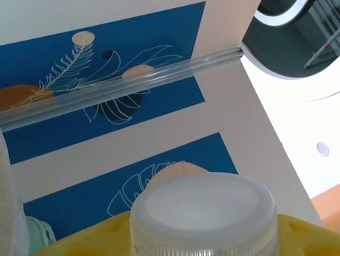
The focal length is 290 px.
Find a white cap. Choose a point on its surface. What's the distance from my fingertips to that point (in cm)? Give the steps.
Where the fingertips would meet: pixel (207, 229), depth ≈ 9.4 cm
White cap: pixel (202, 219), depth ≈ 6.6 cm
Forward = object depth - fingertip depth = 6.6 - 9.4 = -2.8 cm
Right of the fingertips ≈ -0.2 cm
Down from the fingertips ≈ -1.3 cm
Total distance = sqrt(forward^2 + right^2 + down^2) = sqrt((-2.8)^2 + (-0.2)^2 + (-1.3)^2) = 3.1 cm
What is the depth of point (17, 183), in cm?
75.0
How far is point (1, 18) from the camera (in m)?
0.52
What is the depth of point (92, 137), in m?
0.83
